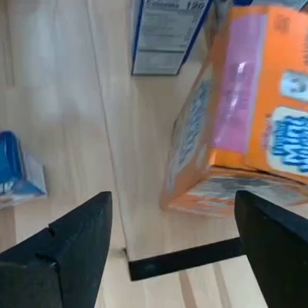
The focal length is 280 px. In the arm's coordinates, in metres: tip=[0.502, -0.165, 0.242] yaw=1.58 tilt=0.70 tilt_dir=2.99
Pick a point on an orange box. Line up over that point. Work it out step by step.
Orange box: at (257, 112)
Going straight down, the gripper lands at: (148, 223)
Gap right in the image ≈ 0.021 m
Gap up in the image ≈ 0.025 m
Image right, in the arm's axes = (cos(yaw), sin(yaw)) = (cos(1.58), sin(1.58)) = (-0.009, 1.000)
Image up, in the arm's axes = (-sin(yaw), cos(yaw)) = (-1.000, -0.009)
Move = gap right × image right + gap up × image up = 0.021 × (-0.009, 1.000) + 0.025 × (-1.000, -0.009) = (-0.025, 0.021) m
Target = tip + move = (0.502, -0.165) + (-0.025, 0.021) = (0.477, -0.144) m
Distance to move = √((-0.025)² + 0.021²) = 0.033 m
Lined up already (within 0.02 m)? 0.033 ≥ 0.02, so no
